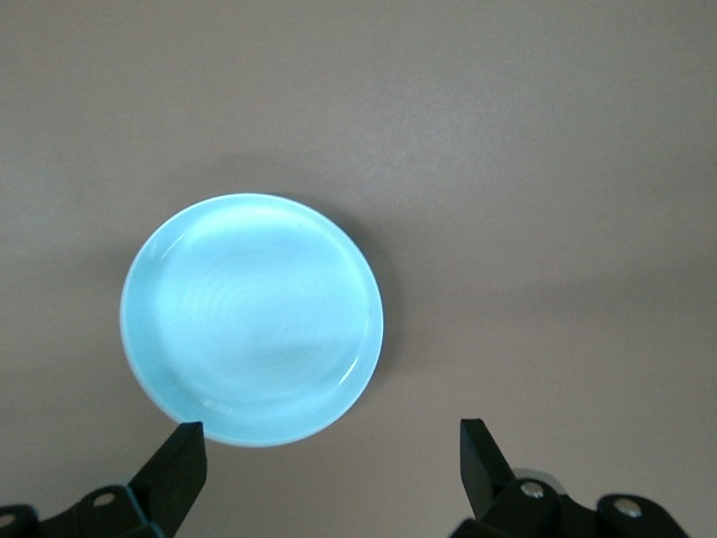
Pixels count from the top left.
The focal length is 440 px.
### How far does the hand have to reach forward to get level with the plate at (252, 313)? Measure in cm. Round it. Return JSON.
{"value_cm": 16}

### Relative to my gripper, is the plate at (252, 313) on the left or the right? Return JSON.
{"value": "left"}

